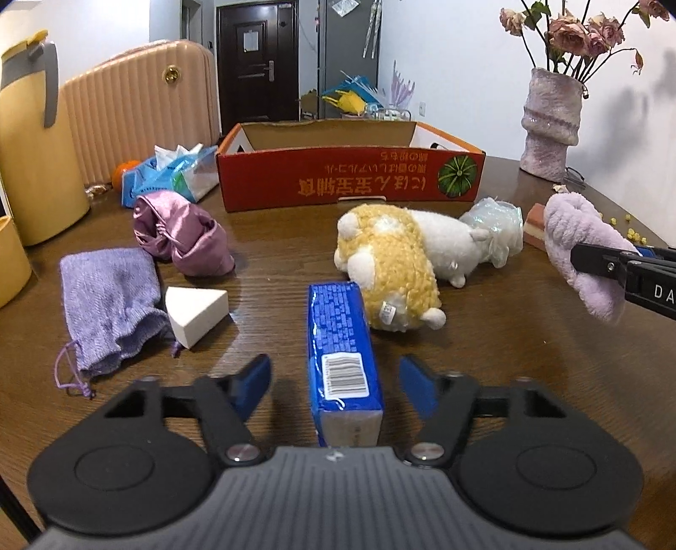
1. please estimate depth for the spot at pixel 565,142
approx. 18.8 in
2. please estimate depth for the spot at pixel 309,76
approx. 153.0 in
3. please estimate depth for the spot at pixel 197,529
approx. 1.4 in
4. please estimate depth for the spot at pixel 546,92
approx. 17.5 in
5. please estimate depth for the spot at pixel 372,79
approx. 100.6 in
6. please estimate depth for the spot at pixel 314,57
approx. 146.0 in
